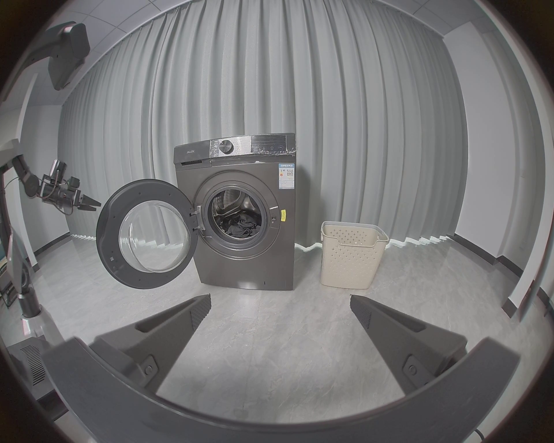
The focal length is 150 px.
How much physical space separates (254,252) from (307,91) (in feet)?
3.94

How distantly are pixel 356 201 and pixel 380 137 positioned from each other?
0.60 metres

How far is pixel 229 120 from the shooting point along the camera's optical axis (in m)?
0.98

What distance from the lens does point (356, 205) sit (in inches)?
47.38

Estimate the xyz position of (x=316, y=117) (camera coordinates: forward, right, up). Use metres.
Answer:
(0.972, 0.294, 0.784)

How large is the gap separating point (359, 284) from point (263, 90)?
59.32 inches

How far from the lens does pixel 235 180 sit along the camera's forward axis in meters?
0.65

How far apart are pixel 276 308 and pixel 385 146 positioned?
1.46m

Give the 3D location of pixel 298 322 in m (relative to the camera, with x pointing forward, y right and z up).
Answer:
(0.646, 0.105, -0.497)

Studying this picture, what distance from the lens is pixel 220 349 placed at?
499mm

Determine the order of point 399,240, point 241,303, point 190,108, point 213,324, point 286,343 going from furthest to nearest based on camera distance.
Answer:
point 399,240 → point 190,108 → point 241,303 → point 213,324 → point 286,343

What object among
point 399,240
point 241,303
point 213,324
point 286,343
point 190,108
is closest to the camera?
point 286,343

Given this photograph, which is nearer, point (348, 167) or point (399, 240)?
point (348, 167)

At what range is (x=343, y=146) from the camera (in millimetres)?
1043

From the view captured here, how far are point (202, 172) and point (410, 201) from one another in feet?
5.58

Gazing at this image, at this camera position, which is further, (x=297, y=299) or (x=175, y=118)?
(x=175, y=118)

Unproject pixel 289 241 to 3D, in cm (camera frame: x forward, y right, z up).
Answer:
(72.8, 5.9, -10.0)

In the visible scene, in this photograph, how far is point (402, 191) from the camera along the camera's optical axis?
3.687ft

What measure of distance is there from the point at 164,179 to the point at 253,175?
43.07 inches

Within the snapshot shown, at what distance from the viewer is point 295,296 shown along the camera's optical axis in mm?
818

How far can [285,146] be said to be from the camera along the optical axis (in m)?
0.58

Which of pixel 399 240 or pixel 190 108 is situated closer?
pixel 190 108

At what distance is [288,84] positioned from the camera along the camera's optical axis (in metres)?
0.88
